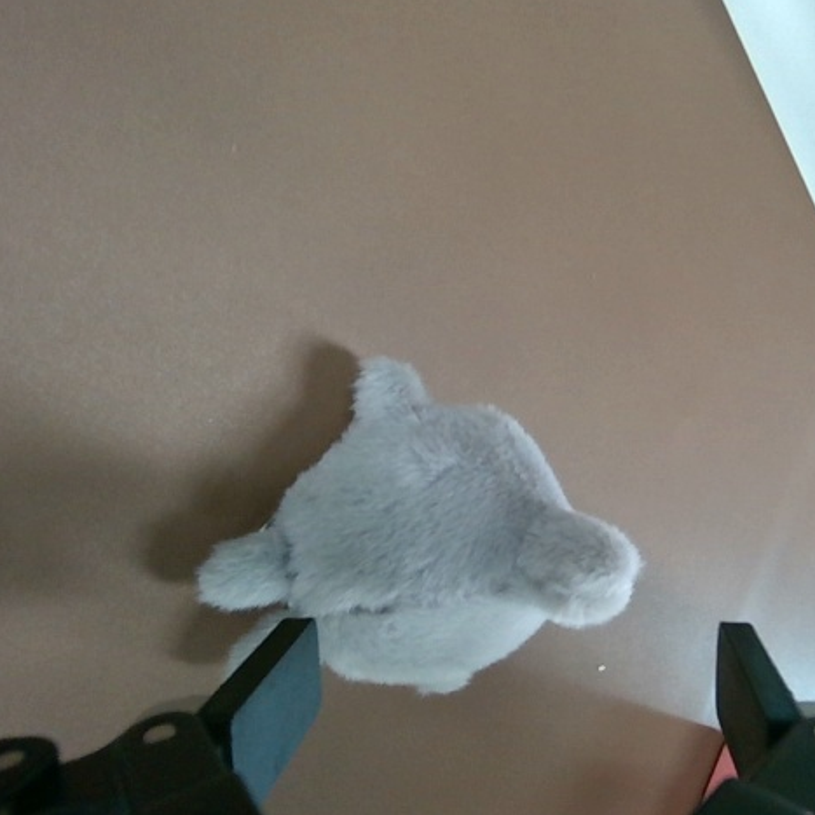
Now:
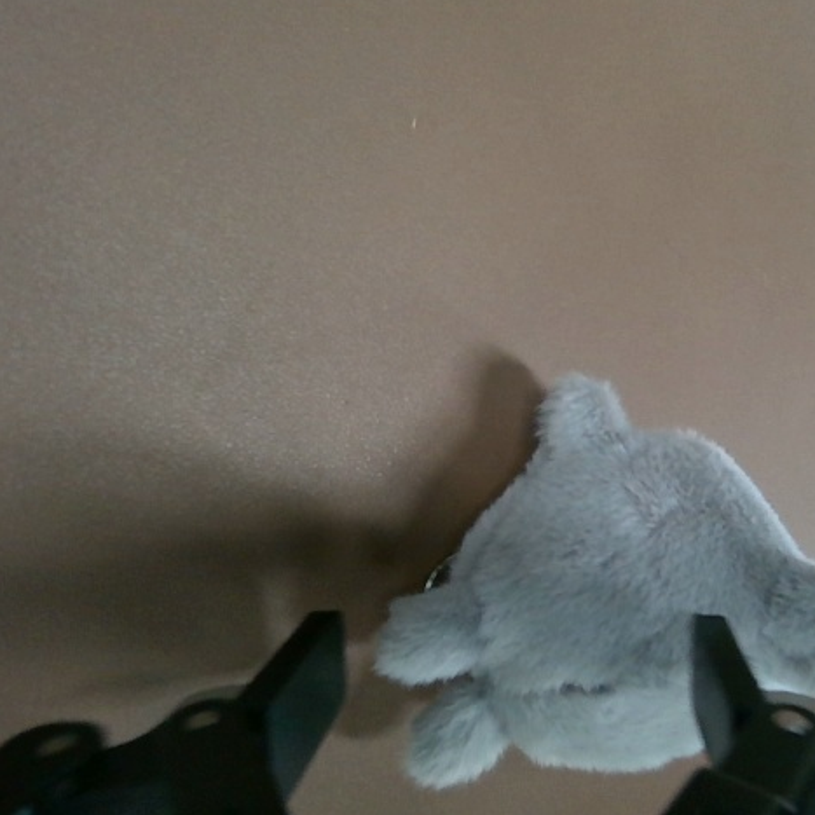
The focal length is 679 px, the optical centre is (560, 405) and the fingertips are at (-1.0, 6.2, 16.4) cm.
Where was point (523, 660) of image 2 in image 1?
[320, 588]
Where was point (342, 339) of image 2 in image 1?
[172, 327]
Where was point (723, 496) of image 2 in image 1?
[498, 457]
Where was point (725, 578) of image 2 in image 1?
[488, 520]
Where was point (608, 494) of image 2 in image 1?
[396, 454]
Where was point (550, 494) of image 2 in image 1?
[349, 455]
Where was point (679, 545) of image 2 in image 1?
[452, 494]
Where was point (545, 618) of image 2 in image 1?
[336, 553]
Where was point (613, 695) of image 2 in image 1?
[393, 614]
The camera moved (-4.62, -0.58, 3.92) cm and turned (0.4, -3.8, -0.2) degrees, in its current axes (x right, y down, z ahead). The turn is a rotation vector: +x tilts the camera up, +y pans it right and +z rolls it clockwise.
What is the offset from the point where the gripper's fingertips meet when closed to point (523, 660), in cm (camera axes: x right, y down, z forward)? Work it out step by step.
Same point in image 1: (320, 588)
Lens distortion: small
Corrected for the turn = (320, 588) rotated by (-0.4, 3.8, 0.2) degrees = (369, 588)
Shift in x = 369 − 523 = -154 px
Pixels from centre = 369 − 560 = -191 px
Depth = (focal length × move right − pixels from centre × move ahead) / shift = (679 × (-4.62) − (-191) × 3.92) / (-154) = (-3136.98 − (-748.72)) / (-154) = -2388.26 / (-154) = 15.5 cm
Right of the camera = (x − centre x) × depth / focal length = (523 − 560) × 15.5 / 679 = -0.8 cm
Down from the camera = (y − centre y) × depth / focal length = (660 − 405) × 15.5 / 679 = 5.8 cm
Offset = (right, down, depth) − fingertips = (-0.8, 5.8, 15.5) − (-1.0, 6.2, 16.4) = (0.2, -0.4, -0.9) cm
Between the fingers? yes
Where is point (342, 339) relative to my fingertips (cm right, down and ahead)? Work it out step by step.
Same point in image 1: (172, 327)
Lens distortion: small
Corrected for the turn = (172, 327) rotated by (-0.4, 3.8, 0.2) degrees = (230, 333)
Shift in x = 230 − 342 = -112 px
Pixels from centre = 230 − 560 = -330 px
Depth = (focal length × move right − pixels from centre × move ahead) / shift = (679 × (-4.62) − (-330) × 3.92) / (-112) = (-3136.98 − (-1293.6)) / (-112) = -1843.38 / (-112) = 16.5 cm
Right of the camera = (x − centre x) × depth / focal length = (342 − 560) × 16.5 / 679 = -5.3 cm
Down from the camera = (y − centre y) × depth / focal length = (339 − 405) × 16.5 / 679 = -1.6 cm
Offset = (right, down, depth) − fingertips = (-5.3, -1.6, 16.5) − (-1.0, 6.2, 16.4) = (-4.3, -7.8, 0.1) cm
Between the fingers? no
